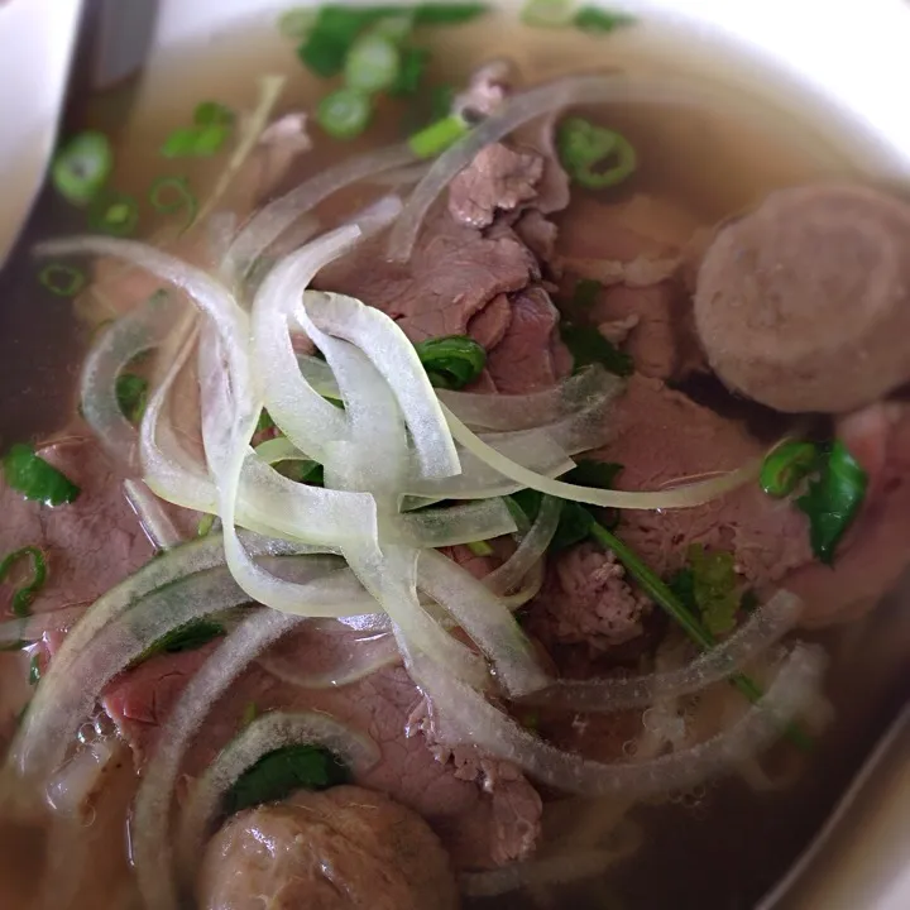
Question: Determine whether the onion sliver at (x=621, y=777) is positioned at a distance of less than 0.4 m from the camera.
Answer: yep

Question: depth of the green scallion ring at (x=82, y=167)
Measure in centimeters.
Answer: 23.0 cm

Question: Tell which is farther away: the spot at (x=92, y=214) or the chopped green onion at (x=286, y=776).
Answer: the spot at (x=92, y=214)

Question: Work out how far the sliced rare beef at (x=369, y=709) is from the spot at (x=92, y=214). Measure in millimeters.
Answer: 97 mm

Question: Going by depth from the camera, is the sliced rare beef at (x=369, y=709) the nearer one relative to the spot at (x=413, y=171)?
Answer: yep

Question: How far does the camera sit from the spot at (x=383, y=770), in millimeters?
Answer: 180 mm

